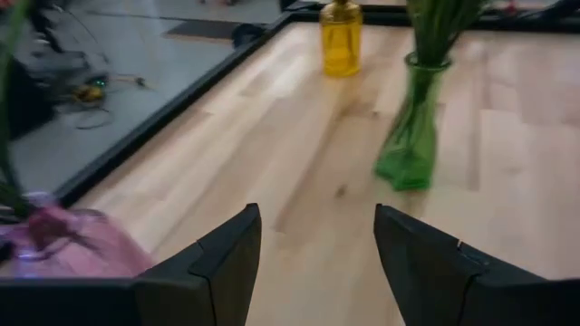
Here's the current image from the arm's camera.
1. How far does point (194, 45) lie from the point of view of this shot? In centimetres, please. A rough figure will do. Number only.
292
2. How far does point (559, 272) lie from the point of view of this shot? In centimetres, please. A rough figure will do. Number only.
23
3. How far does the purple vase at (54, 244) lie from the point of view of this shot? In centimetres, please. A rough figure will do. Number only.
16
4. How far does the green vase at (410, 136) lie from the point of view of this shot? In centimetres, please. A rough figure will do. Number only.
27
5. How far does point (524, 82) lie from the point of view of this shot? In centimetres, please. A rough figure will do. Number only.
42
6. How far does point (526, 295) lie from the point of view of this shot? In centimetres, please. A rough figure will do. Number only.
5
